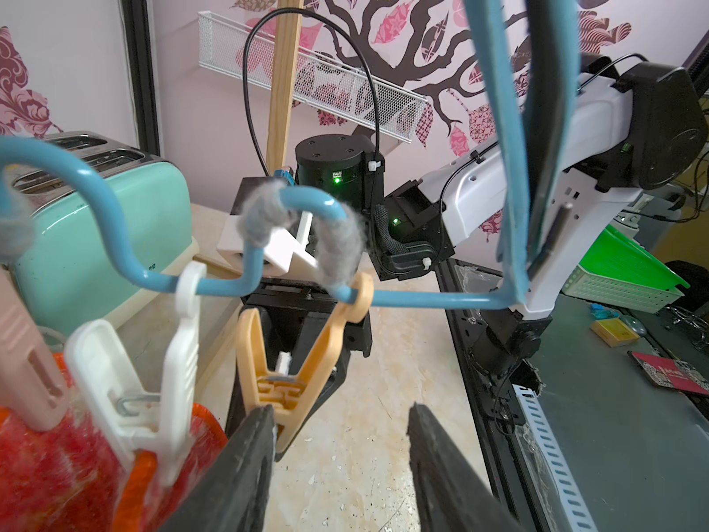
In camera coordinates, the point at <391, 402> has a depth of 45.9 cm.
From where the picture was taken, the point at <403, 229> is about 28.5 cm away.
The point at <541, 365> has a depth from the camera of 61.8 cm.
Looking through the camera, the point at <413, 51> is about 56.9 cm away.
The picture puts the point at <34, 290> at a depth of 29.2 cm.
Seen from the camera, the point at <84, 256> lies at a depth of 33.1 cm.
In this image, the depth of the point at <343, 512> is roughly 33.6 cm.
